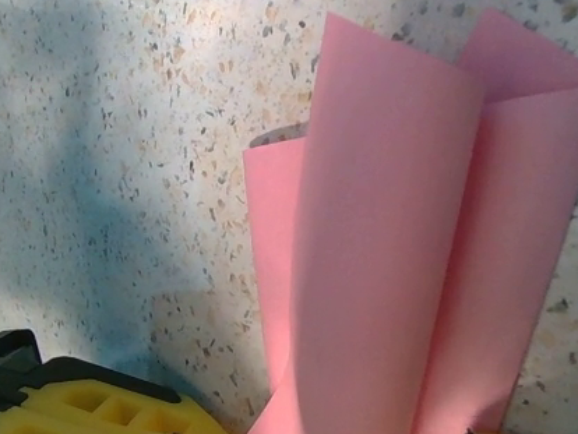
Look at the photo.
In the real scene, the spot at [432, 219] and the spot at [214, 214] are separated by 6.8 centimetres, point to point.
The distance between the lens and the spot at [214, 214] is 13.9 centimetres.
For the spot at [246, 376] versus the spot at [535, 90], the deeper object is the spot at [246, 376].
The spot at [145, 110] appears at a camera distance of 15.7 centimetres.
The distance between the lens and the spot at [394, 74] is 8.7 centimetres.
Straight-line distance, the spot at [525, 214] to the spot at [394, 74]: 2.9 centimetres.
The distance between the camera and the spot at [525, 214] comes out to 7.9 centimetres.
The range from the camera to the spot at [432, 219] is 8.5 centimetres.
